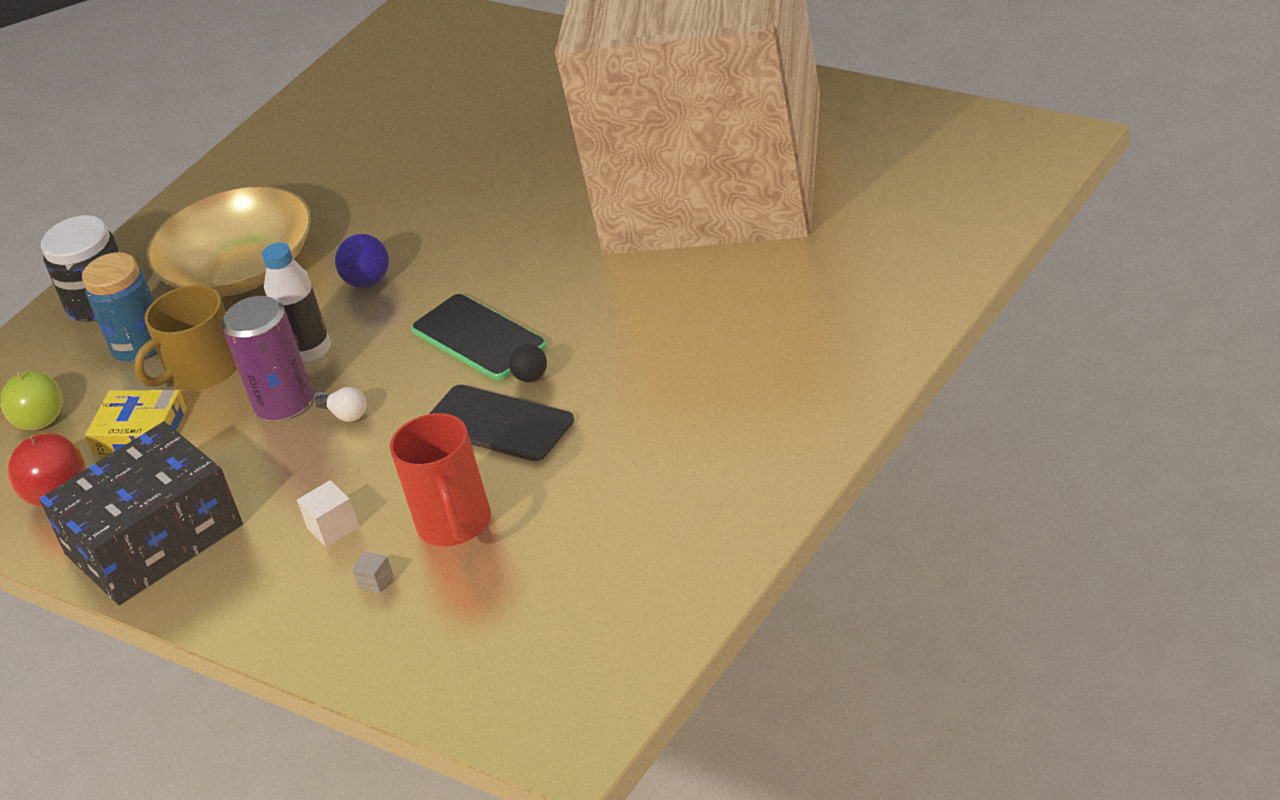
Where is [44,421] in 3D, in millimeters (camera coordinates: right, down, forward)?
(-634, 23, 2500)

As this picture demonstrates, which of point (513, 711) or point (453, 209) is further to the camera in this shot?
point (453, 209)

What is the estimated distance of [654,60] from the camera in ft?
7.915

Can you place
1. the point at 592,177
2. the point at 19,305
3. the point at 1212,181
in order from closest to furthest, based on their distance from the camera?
the point at 592,177
the point at 1212,181
the point at 19,305

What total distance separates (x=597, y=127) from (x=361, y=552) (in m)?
0.527

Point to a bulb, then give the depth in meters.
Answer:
(342, 403), 2.414 meters

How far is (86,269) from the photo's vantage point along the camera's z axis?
8.342ft

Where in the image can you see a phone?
(475, 334)

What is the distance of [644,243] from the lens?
2568 mm

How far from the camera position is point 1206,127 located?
148.35 inches

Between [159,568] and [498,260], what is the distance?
0.546 m

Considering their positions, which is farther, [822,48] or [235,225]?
[822,48]

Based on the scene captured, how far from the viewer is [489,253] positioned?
262.3cm

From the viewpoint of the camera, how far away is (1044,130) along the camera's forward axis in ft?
8.571

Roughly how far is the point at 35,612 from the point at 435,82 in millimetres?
1038

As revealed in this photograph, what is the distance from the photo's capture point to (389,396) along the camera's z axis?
96.79 inches

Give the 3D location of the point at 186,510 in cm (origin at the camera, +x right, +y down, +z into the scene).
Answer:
(-44.2, 10.8, 228.8)

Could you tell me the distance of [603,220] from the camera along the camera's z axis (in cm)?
255.3

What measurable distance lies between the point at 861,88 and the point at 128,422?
0.928 metres
